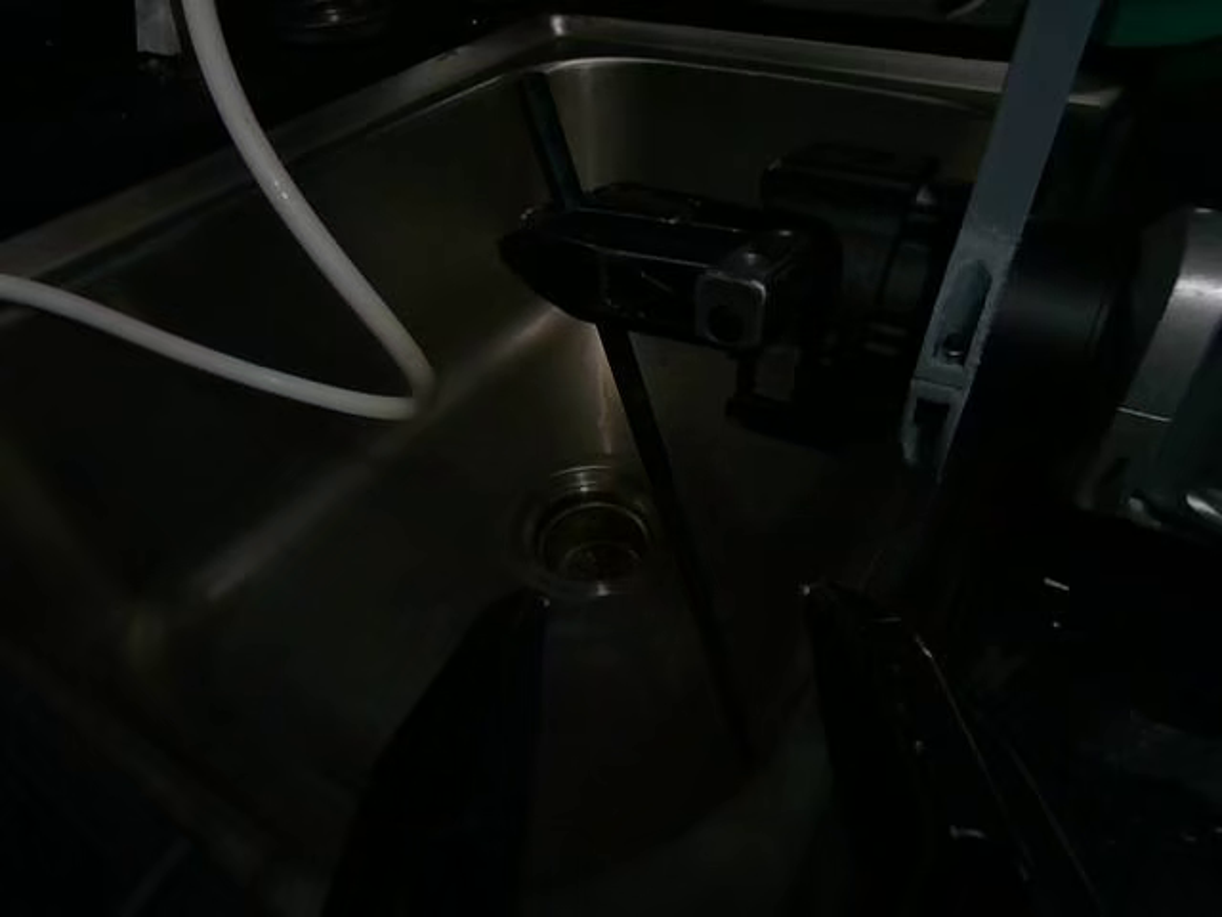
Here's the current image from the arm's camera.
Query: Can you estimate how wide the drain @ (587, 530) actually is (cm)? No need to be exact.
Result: About 8 cm.
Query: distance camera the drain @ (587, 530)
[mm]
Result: About 475 mm.
